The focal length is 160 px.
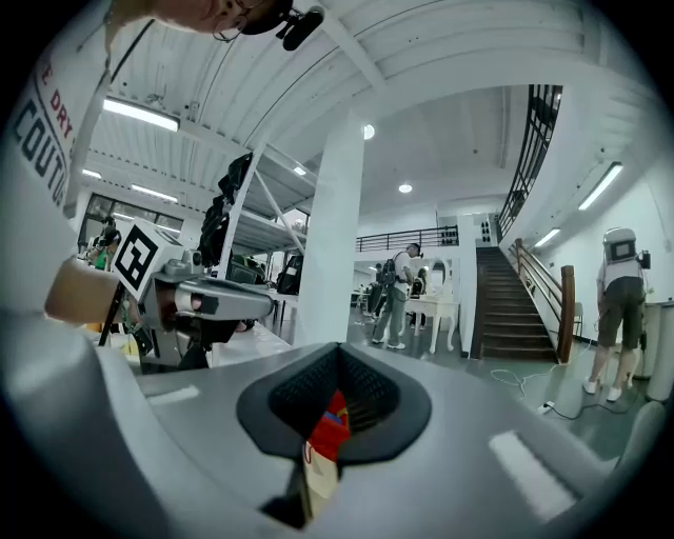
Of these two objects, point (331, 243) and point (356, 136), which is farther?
point (356, 136)

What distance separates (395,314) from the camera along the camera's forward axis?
2.188 metres

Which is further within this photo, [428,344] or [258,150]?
[428,344]

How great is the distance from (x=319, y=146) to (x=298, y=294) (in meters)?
1.758

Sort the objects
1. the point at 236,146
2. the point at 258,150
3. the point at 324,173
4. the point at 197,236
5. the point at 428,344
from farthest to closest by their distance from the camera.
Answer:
the point at 197,236 > the point at 428,344 > the point at 236,146 > the point at 324,173 > the point at 258,150

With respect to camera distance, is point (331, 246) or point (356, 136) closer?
point (331, 246)

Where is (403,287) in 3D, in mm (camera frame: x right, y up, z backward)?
(894, -320, -2142)

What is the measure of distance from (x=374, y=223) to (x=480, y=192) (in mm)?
4444

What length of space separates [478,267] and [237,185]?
8.821ft

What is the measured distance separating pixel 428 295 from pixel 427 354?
0.993 metres

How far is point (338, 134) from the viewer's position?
106.5 cm

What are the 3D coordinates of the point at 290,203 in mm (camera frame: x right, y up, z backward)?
(-491, 602, -1459)

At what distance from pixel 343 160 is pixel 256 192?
84.0cm

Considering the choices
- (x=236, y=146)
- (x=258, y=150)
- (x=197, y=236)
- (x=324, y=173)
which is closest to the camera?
(x=258, y=150)

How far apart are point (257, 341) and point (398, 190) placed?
6624 millimetres

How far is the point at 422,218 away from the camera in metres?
5.977

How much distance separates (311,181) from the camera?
111.9 cm

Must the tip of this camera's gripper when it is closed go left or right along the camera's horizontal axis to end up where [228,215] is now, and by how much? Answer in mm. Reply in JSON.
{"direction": "left", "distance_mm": 579}

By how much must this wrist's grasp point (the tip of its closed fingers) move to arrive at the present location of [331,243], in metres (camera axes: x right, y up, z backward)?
(-0.046, 0.177, -0.794)

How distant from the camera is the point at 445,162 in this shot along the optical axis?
4111mm

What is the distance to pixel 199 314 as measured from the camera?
4.58 inches

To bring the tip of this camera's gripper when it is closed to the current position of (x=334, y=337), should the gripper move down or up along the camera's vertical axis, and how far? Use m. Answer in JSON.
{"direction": "down", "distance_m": 0.372}

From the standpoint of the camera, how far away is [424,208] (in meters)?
5.979

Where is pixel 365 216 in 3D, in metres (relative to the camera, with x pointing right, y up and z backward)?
(1.161, 2.231, -7.014)

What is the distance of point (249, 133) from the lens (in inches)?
60.43

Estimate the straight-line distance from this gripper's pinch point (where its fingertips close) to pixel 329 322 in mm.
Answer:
811

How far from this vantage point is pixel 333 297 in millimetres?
897
